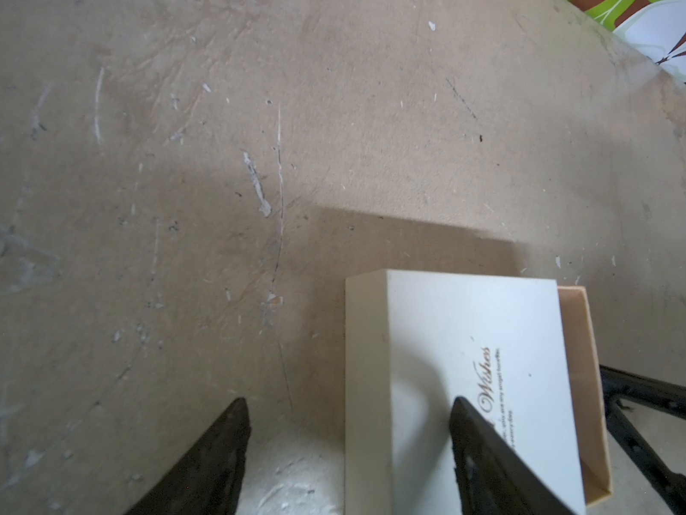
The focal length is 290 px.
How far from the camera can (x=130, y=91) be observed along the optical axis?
107 mm

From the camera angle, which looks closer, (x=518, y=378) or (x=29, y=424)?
(x=29, y=424)

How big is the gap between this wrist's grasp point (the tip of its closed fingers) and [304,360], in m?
0.03

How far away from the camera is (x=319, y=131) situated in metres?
0.13

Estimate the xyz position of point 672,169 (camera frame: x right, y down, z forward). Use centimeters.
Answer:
(34.6, -8.6, 28.9)

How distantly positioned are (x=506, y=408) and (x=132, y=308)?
13.5 cm

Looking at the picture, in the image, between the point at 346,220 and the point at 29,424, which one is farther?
the point at 346,220

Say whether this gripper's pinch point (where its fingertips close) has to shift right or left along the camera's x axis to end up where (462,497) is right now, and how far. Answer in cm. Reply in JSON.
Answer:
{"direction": "right", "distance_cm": 3.2}

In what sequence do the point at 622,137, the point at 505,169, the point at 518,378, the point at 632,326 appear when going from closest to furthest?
the point at 518,378
the point at 505,169
the point at 632,326
the point at 622,137

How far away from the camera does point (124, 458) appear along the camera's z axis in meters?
0.09

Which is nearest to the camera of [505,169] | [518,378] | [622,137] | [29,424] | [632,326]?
[29,424]

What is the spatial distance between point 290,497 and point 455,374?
0.240 feet

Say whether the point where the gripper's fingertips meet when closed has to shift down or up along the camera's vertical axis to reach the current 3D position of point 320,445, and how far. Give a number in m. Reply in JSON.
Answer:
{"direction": "down", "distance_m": 0.019}

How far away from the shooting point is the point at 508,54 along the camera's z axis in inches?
8.00

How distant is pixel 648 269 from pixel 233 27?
1.127 feet

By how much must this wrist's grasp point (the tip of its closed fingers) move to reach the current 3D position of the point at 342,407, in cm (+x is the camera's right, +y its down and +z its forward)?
(-0.3, 0.8, 2.3)

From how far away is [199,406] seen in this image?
0.331 feet

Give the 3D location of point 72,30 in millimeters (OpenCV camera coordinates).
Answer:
(-94, -74, 102)

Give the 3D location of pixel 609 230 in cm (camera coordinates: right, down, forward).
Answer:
(21.1, -2.0, 22.1)

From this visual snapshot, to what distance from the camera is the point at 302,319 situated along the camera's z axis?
11.8cm

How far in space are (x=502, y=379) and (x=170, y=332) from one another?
12.0 cm

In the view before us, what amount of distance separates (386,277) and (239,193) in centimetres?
6.6

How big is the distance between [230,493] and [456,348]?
81 mm

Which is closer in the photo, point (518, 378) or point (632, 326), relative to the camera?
point (518, 378)

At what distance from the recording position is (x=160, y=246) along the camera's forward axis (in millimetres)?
103

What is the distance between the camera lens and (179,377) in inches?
3.93

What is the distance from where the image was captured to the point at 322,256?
125mm
